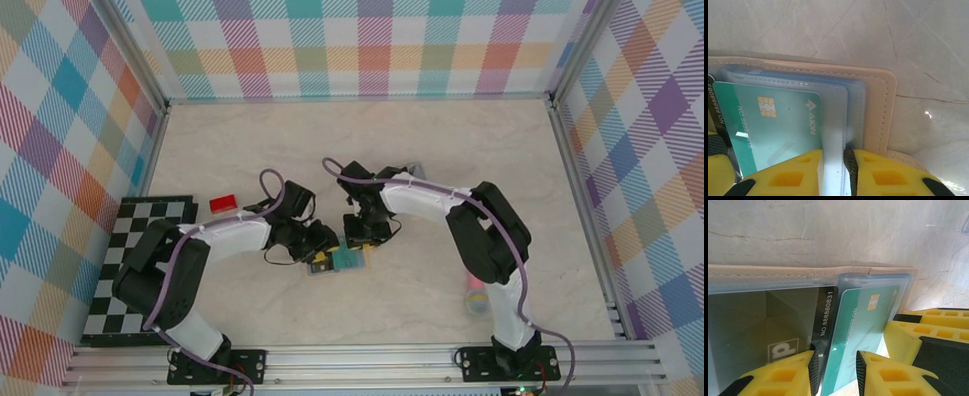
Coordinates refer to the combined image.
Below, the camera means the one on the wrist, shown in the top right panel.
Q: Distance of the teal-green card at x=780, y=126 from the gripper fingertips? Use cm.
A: About 3.2 cm.
